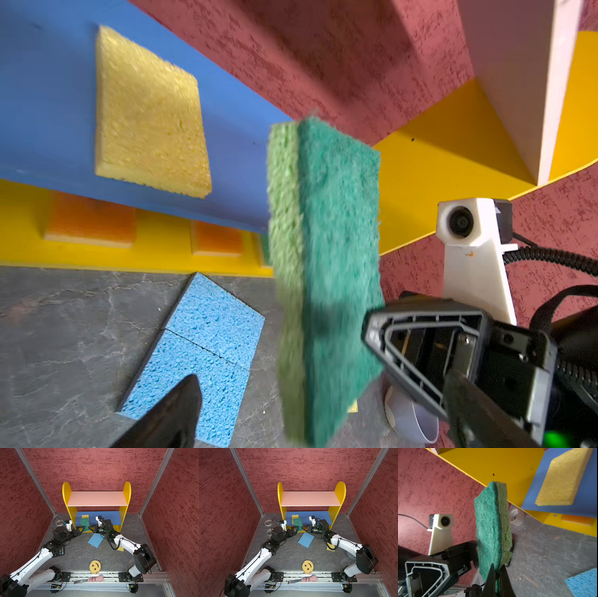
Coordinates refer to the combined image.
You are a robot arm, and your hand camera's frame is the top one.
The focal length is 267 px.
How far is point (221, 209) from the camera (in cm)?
24.8
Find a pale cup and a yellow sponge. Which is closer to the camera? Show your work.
Pale cup: at (413, 418), depth ≈ 51.5 cm
Yellow sponge: at (149, 114), depth ≈ 20.7 cm
Comparison: 20.7 < 51.5
Closer to the camera: yellow sponge
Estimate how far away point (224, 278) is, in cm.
39.2
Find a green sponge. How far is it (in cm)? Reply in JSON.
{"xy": [331, 266], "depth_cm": 10.5}
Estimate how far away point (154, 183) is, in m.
0.199
